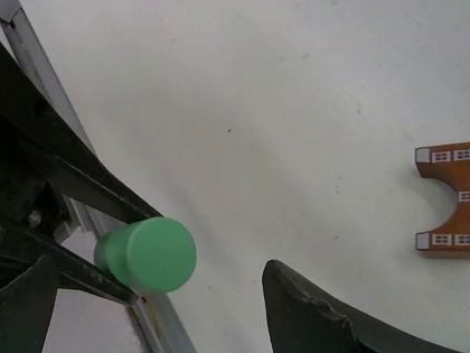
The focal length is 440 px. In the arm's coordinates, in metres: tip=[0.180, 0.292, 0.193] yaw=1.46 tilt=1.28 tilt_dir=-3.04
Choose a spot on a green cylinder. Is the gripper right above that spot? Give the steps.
Green cylinder: at (149, 254)
Where the gripper would land: (321, 316)
Error right in the picture ~ -0.014 m
Error up in the picture ~ 0.009 m
Picture right, in the arm's axes = (cos(yaw), sin(yaw)) = (cos(1.46), sin(1.46)) = (0.111, 0.994)
Picture up, in the arm's axes = (-sin(yaw), cos(yaw)) = (-0.994, 0.111)
Move = error right * picture right + error up * picture up = -0.014 * (0.111, 0.994) + 0.009 * (-0.994, 0.111) = (-0.010, -0.013) m
New position = tip + move = (0.180, 0.292) + (-0.010, -0.013) = (0.170, 0.279) m
Distance to move = sqrt((-0.010)**2 + (-0.013)**2) = 0.016 m
Lined up (within 0.02 m)? 0.016 < 0.02, so yes
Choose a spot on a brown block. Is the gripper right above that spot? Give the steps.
Brown block: at (450, 163)
Where the gripper would land: (321, 316)
Error right in the picture ~ 0.088 m
Error up in the picture ~ 0.073 m
Picture right, in the arm's axes = (cos(yaw), sin(yaw)) = (cos(1.46), sin(1.46)) = (0.111, 0.994)
Picture up, in the arm's axes = (-sin(yaw), cos(yaw)) = (-0.994, 0.111)
Move = error right * picture right + error up * picture up = 0.088 * (0.111, 0.994) + 0.073 * (-0.994, 0.111) = (-0.063, 0.096) m
New position = tip + move = (0.180, 0.292) + (-0.063, 0.096) = (0.117, 0.388) m
Distance to move = sqrt((-0.063)**2 + 0.096**2) = 0.115 m
Lined up (within 0.02 m)? 0.115 >= 0.02, so no
